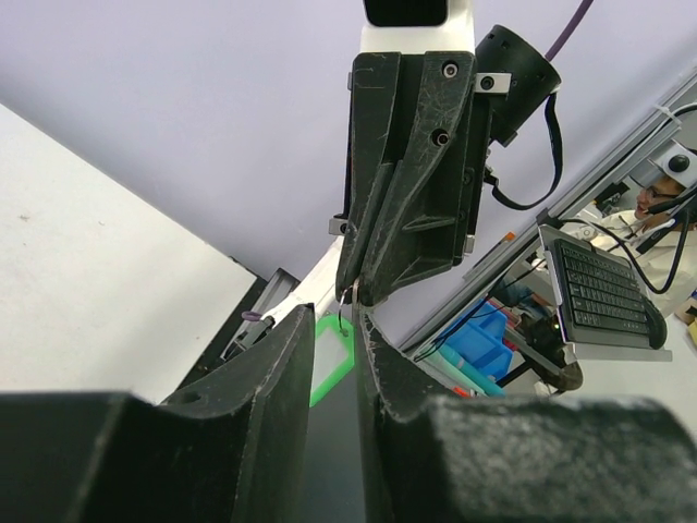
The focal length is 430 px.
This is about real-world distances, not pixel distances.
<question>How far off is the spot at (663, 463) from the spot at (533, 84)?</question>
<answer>Around 0.269 m, point to point.</answer>
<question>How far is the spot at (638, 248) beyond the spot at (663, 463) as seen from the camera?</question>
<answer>The spot at (638, 248) is farther by 0.449 m.</answer>
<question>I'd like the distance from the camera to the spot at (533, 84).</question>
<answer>The camera is 0.253 m from the spot at (533, 84).</answer>
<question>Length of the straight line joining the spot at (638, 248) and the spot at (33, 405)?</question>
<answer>Close to 0.572 m.</answer>
